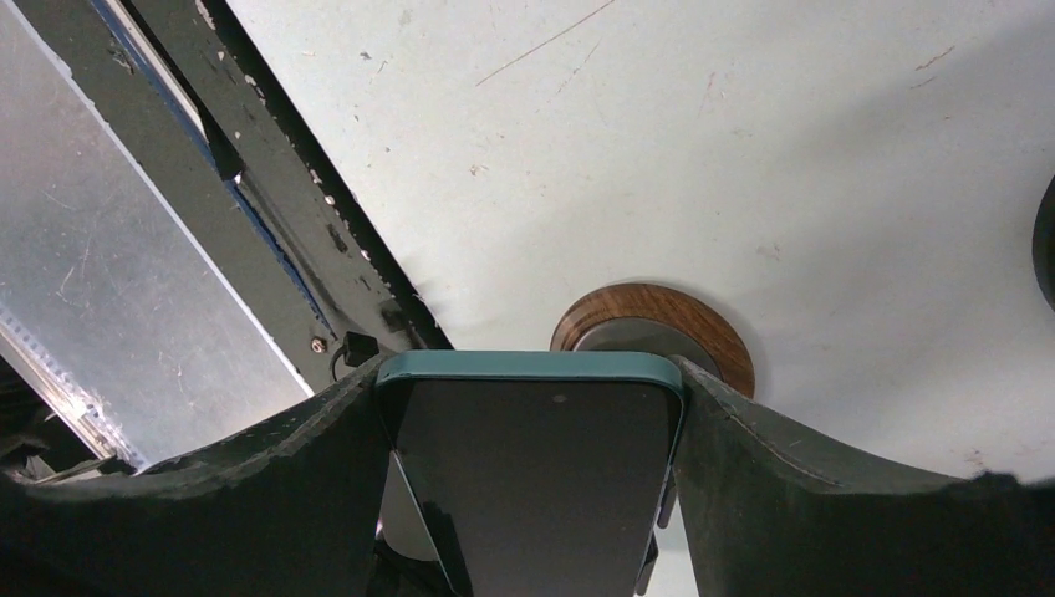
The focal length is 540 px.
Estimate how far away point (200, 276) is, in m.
0.353
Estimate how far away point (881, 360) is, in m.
0.205
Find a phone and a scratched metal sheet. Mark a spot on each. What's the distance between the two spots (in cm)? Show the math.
Phone: at (533, 434), depth ≈ 12.9 cm
Scratched metal sheet: at (137, 342), depth ≈ 43.5 cm
Offset in the image plane ≈ 32.4 cm
Depth offset = 43.5 - 12.9 = 30.6 cm
Distance = √(offset in the image plane² + depth offset²) = √(32.4² + 30.6²) = 44.6 cm
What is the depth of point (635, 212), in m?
0.216
